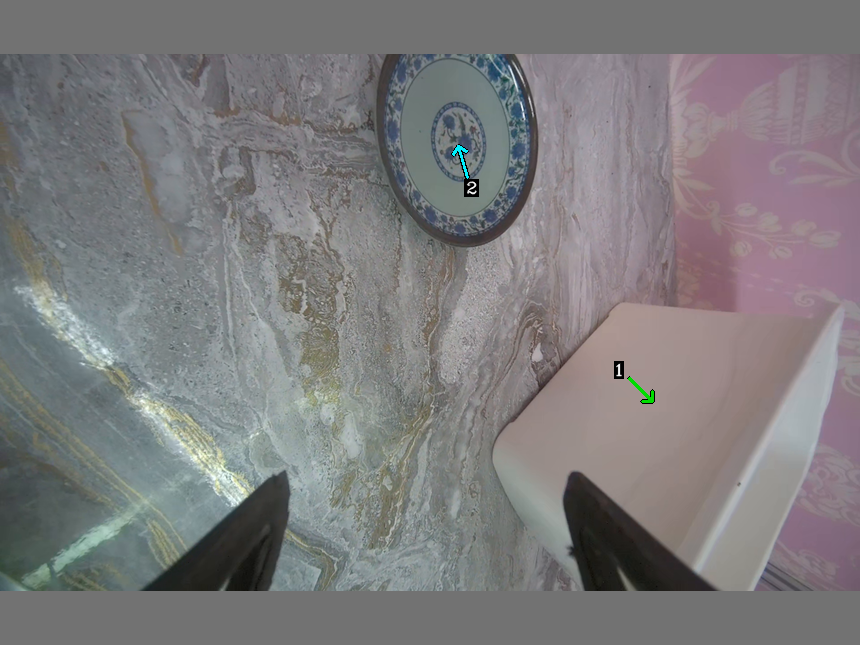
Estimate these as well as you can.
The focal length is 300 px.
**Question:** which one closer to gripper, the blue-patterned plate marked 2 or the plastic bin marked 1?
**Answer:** blue-patterned plate

